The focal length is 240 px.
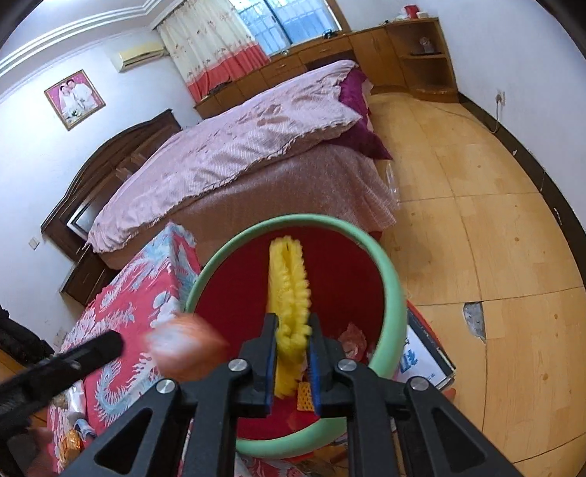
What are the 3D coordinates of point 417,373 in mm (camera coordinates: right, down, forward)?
(197, 204, 292)

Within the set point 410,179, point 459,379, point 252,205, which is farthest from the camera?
point 410,179

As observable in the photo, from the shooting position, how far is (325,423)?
0.357ft

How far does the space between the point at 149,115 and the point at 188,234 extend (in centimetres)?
280.0

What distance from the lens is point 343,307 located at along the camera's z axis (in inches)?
14.08

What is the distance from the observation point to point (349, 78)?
3.919 ft

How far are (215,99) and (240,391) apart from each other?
3.523 meters

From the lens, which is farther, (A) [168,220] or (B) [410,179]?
(B) [410,179]

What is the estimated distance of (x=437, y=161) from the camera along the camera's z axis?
1.056 m

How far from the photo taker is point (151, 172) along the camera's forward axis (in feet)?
5.412

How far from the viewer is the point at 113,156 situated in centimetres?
182.1

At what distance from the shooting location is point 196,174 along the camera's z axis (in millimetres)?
798

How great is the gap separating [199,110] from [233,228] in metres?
3.082

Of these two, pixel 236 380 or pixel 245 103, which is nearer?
pixel 236 380

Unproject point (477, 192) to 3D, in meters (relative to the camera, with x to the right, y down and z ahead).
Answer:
(0.811, -0.225, 0.804)

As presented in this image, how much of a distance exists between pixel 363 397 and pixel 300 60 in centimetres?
302.4

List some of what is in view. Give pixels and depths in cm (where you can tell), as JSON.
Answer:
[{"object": "yellow foam net", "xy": [289, 285]}, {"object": "white board", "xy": [425, 351], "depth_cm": 30.9}]

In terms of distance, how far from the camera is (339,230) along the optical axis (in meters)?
0.233
